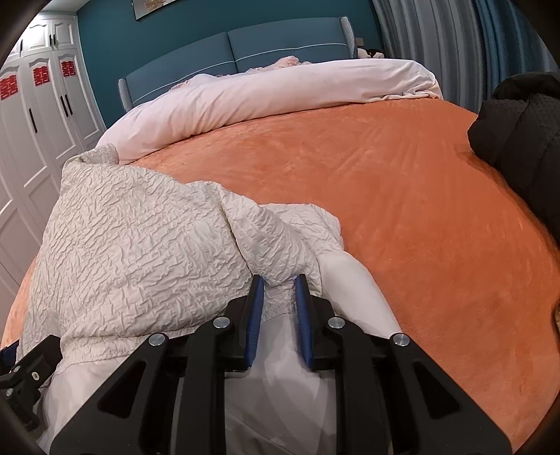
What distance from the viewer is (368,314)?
0.317ft

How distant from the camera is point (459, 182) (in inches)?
8.30

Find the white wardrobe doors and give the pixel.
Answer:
(35, 116)

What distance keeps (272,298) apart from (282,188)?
0.182 meters

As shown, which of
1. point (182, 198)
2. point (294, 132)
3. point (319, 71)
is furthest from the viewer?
point (319, 71)

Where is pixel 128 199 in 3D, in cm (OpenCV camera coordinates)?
(-9.3, -1.7, 10.7)

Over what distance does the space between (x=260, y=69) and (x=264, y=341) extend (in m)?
1.452

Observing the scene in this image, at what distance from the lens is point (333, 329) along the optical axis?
7.3 cm

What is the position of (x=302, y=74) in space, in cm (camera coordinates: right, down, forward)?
(7.3, -51.3, 58.5)

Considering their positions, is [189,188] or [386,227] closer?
[189,188]

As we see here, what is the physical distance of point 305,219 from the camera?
0.154m

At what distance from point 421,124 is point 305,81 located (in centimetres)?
39.4

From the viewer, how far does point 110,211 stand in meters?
0.097

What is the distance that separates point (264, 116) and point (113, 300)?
715 millimetres

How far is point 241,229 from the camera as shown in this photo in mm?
117

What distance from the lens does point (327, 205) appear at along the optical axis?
0.749 ft

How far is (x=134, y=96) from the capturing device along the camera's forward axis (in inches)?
46.15

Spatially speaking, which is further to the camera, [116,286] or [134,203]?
[134,203]
